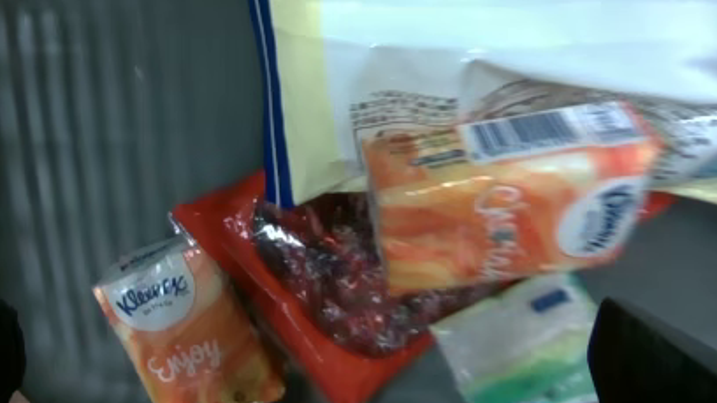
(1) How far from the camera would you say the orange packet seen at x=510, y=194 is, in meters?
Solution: 0.152 m
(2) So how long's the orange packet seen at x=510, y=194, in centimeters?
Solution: 7.3 cm
